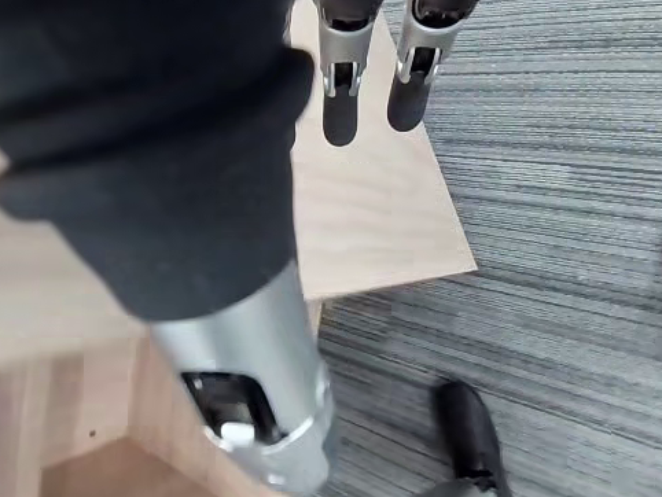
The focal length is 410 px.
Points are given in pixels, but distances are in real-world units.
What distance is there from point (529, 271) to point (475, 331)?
0.108 metres

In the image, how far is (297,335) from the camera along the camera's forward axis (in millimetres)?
76

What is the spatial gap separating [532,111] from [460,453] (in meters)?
0.463

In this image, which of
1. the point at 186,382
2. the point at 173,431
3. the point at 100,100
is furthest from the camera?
the point at 173,431

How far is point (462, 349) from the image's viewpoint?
0.614 m

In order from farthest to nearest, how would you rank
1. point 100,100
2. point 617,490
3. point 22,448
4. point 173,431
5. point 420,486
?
point 173,431 → point 420,486 → point 617,490 → point 22,448 → point 100,100

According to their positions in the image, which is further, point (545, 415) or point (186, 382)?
point (545, 415)

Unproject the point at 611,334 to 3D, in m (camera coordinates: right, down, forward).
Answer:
(0.339, 0.104, 0.541)

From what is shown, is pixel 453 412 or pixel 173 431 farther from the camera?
pixel 173 431

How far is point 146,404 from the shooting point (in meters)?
0.778

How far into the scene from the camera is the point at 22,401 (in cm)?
29.7

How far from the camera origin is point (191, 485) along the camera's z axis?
69.8cm

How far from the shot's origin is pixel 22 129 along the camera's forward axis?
43 mm

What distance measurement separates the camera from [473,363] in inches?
23.89

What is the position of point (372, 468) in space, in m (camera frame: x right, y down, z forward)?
(0.064, 0.348, 0.670)

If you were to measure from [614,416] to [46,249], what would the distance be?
0.634 metres

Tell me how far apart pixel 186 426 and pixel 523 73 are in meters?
0.774

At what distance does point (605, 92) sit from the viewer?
54.4 cm

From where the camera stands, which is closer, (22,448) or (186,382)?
(186,382)

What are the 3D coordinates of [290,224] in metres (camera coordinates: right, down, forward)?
(-0.007, -0.004, 0.066)

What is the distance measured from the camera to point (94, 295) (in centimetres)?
12.8

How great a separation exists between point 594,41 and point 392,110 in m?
0.535

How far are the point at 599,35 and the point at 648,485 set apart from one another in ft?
1.797
